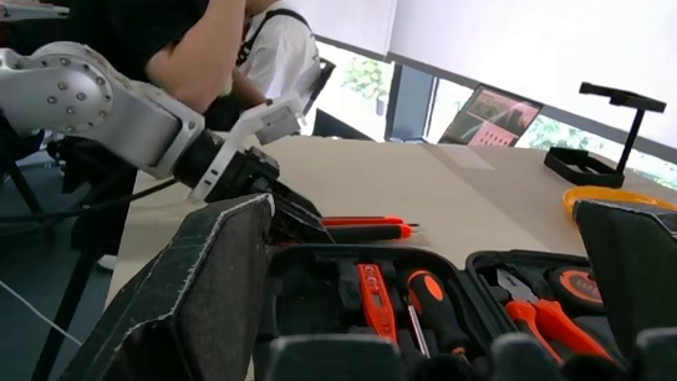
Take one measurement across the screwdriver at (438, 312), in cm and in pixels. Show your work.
Physical size ≈ 2.2 cm
Edge pixels: (425, 321), (452, 305)
Size in the image = √((452 − 425)² + (321 − 305)²) = 31 px
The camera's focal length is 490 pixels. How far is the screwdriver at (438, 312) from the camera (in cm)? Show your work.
Distance from the camera = focal length × physical size / size in the image = 490 × 2.2 / 31 = 34.8 cm
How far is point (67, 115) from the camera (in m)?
0.327
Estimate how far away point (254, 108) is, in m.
0.387
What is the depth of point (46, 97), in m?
0.318
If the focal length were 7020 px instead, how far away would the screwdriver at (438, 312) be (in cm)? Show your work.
Distance from the camera = focal length × physical size / size in the image = 7020 × 2.2 / 31 = 498.2 cm
